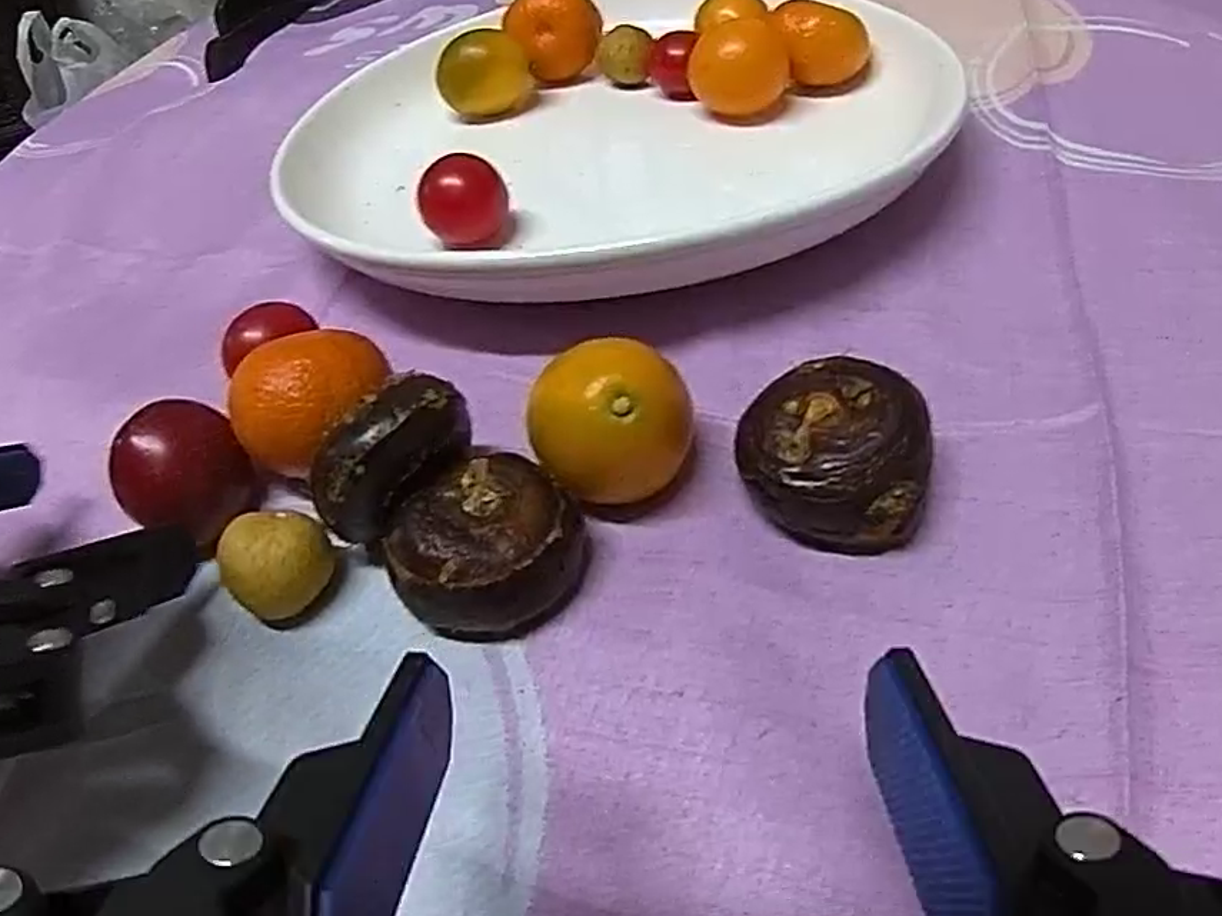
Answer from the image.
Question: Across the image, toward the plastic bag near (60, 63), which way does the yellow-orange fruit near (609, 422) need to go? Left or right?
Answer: left

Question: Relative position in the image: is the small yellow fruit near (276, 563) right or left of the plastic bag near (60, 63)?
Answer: right

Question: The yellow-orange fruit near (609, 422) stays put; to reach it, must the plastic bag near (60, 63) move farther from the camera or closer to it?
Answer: closer

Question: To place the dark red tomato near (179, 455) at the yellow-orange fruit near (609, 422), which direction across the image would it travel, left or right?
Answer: right

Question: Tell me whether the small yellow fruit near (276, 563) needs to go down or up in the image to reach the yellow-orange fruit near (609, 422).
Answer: up

